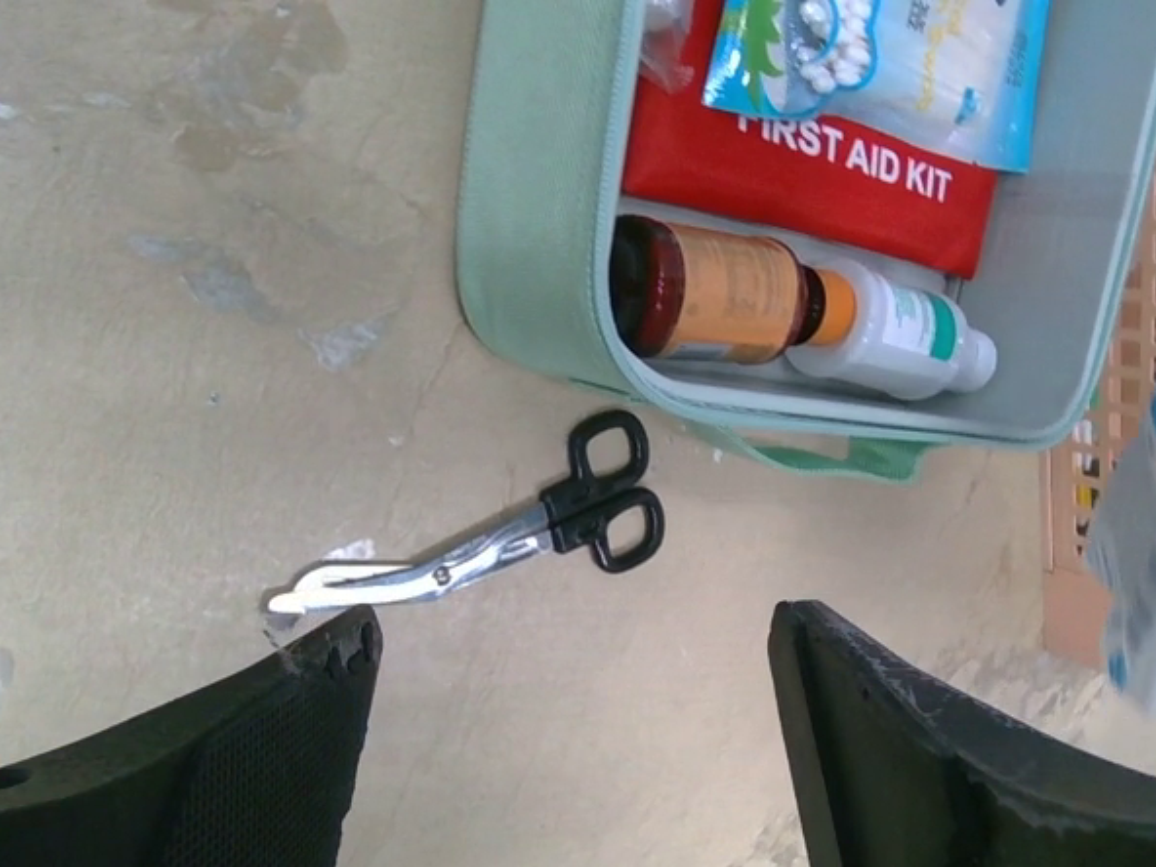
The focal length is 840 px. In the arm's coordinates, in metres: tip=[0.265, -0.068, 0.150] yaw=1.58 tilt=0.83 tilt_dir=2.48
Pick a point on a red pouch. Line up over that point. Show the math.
Red pouch: pixel (830, 176)
Spot straight below the gripper: (352, 474)
Offset right in the image ≈ 0.177 m
Offset up in the image ≈ 0.100 m
Image right, in the arm's axes = (cos(yaw), sin(yaw)) = (cos(1.58), sin(1.58)) = (-0.009, 1.000)
Image up, in the arm's axes = (-sin(yaw), cos(yaw)) = (-1.000, -0.009)
Move = offset right × image right + offset up × image up = 0.177 × (-0.009, 1.000) + 0.100 × (-1.000, -0.009) = (-0.102, 0.176) m
Target = tip + move = (0.265, -0.068) + (-0.102, 0.176) = (0.163, 0.108) m
Length of the move = √((-0.102)² + 0.176²) = 0.203 m
Lined up before moving (within 0.02 m)? 0.203 ≥ 0.02, so no
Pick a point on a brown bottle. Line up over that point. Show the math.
Brown bottle: pixel (713, 291)
Spot straight below the gripper: (352, 474)
Offset right in the image ≈ 0.099 m
Offset up in the image ≈ 0.057 m
Image right, in the arm's axes = (cos(yaw), sin(yaw)) = (cos(1.58), sin(1.58)) = (-0.009, 1.000)
Image up, in the arm's axes = (-sin(yaw), cos(yaw)) = (-1.000, -0.009)
Move = offset right × image right + offset up × image up = 0.099 × (-0.009, 1.000) + 0.057 × (-1.000, -0.009) = (-0.058, 0.098) m
Target = tip + move = (0.265, -0.068) + (-0.058, 0.098) = (0.207, 0.030) m
Length of the move = √((-0.058)² + 0.098²) = 0.114 m
Lined up before moving (within 0.02 m)? 0.114 ≥ 0.02, so no
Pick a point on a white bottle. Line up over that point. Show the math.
White bottle: pixel (889, 332)
Spot straight below the gripper: (352, 474)
Offset right in the image ≈ 0.184 m
Offset up in the image ≈ 0.042 m
Image right, in the arm's axes = (cos(yaw), sin(yaw)) = (cos(1.58), sin(1.58)) = (-0.009, 1.000)
Image up, in the arm's axes = (-sin(yaw), cos(yaw)) = (-1.000, -0.009)
Move = offset right × image right + offset up × image up = 0.184 × (-0.009, 1.000) + 0.042 × (-1.000, -0.009) = (-0.044, 0.184) m
Target = tip + move = (0.265, -0.068) + (-0.044, 0.184) = (0.221, 0.116) m
Length of the move = √((-0.044)² + 0.184²) = 0.189 m
Lined up before moving (within 0.02 m)? 0.189 ≥ 0.02, so no
